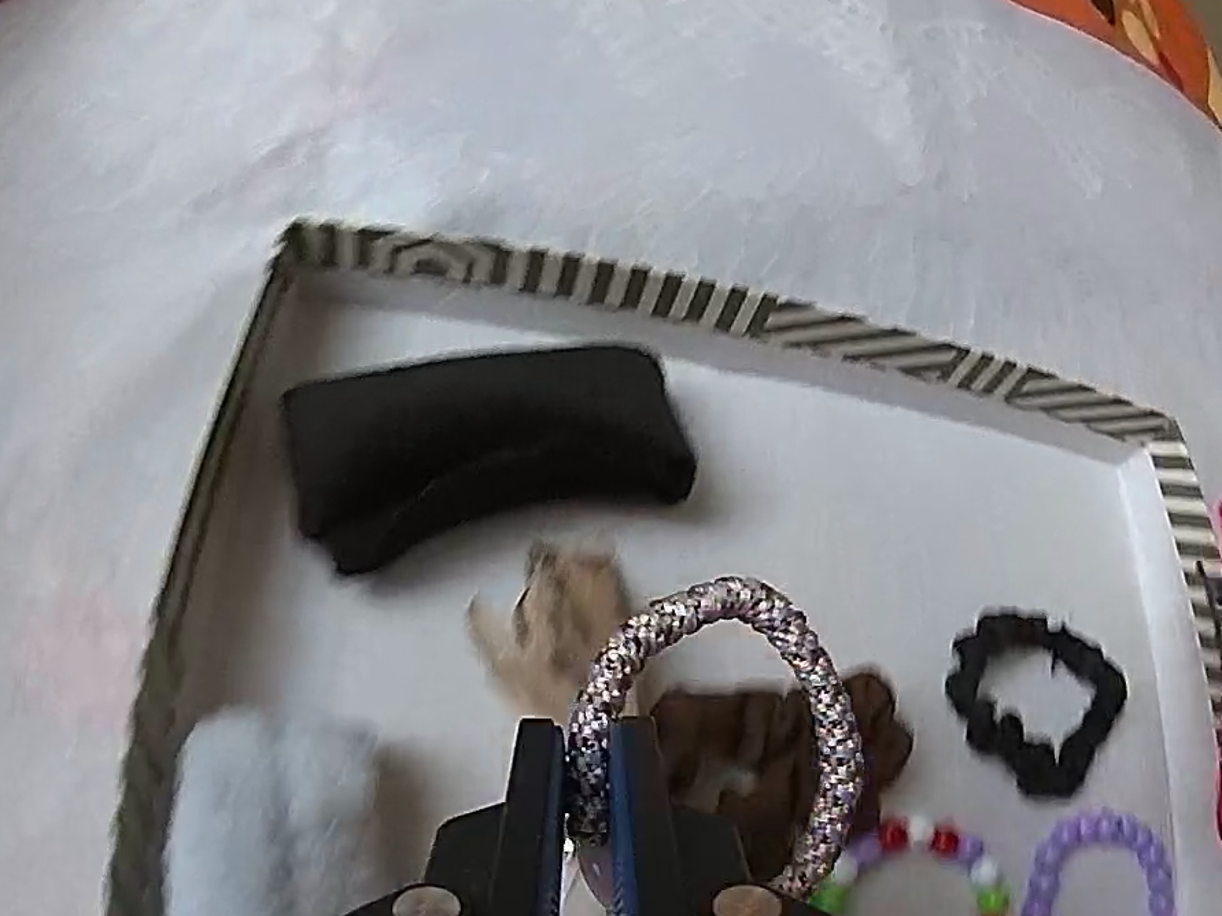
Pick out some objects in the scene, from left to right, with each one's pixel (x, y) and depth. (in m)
brown scrunchie: [746, 756], 0.200 m
black scrunchie: [1041, 769], 0.224 m

